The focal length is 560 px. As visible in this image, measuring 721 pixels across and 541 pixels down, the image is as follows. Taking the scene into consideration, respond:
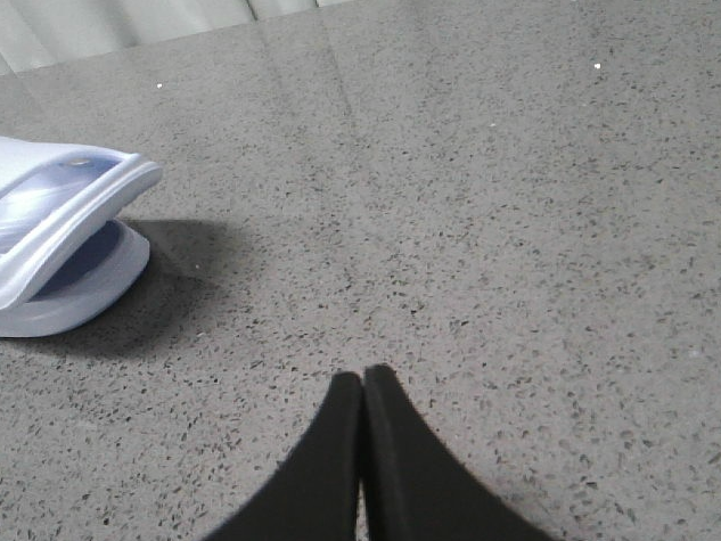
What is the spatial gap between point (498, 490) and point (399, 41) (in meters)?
0.371

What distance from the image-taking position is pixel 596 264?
225mm

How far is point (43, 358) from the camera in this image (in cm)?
28.6

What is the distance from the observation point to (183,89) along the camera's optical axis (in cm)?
50.8

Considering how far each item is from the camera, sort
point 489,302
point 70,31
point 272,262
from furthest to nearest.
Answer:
1. point 70,31
2. point 272,262
3. point 489,302

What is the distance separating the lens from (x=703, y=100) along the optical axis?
0.917ft

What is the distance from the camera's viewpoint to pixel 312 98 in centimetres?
41.7

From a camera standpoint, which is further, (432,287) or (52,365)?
(52,365)

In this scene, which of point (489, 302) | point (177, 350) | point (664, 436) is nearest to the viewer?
point (664, 436)

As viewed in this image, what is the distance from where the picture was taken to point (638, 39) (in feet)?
1.116

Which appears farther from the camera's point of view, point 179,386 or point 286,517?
point 179,386

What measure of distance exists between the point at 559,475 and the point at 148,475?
0.149 meters

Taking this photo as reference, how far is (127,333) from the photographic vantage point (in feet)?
0.921

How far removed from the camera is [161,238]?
13.22 inches

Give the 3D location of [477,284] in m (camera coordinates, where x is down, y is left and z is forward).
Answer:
(0.006, -0.050, 0.236)

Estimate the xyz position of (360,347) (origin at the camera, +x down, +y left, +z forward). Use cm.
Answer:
(3.2, 0.0, 23.0)

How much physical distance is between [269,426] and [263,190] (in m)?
0.168

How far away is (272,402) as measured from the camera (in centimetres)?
22.3

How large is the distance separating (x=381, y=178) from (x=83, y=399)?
0.608 ft

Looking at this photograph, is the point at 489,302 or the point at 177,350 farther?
the point at 177,350

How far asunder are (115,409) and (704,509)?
0.220m

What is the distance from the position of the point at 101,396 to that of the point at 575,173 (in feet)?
0.797

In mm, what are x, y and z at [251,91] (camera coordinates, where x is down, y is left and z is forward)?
(-148, 90, 460)
